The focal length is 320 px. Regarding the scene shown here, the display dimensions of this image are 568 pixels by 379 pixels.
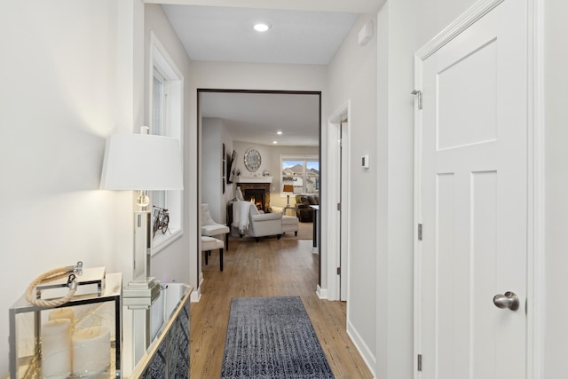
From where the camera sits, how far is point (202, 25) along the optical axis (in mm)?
2773

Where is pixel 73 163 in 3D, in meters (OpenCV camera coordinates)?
(-0.88, -0.11, 1.32)

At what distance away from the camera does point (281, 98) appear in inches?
200

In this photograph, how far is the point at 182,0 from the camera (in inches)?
76.2

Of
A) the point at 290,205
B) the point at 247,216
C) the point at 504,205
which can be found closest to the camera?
the point at 504,205

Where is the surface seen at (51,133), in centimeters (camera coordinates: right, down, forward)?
(-87, -21, 118)

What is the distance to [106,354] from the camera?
3.18 feet

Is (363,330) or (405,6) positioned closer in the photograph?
(405,6)

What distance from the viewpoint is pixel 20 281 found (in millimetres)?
1037

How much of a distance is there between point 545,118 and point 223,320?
2.89 m

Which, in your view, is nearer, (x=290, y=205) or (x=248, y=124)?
(x=248, y=124)

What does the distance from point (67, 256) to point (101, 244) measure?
28 centimetres

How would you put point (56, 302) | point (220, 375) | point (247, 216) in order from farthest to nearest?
1. point (247, 216)
2. point (220, 375)
3. point (56, 302)

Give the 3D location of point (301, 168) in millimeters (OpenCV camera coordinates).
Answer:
(590, -726, 10805)

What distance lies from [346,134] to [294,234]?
4.97 meters

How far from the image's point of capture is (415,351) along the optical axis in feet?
5.76

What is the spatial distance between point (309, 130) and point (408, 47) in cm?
612

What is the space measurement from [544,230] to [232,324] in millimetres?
2614

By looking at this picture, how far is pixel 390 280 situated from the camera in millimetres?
1831

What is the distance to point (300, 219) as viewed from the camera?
1038 centimetres

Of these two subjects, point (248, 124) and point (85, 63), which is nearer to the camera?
point (85, 63)

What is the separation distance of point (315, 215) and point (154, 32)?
4.41 metres

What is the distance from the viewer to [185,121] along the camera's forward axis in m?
3.37
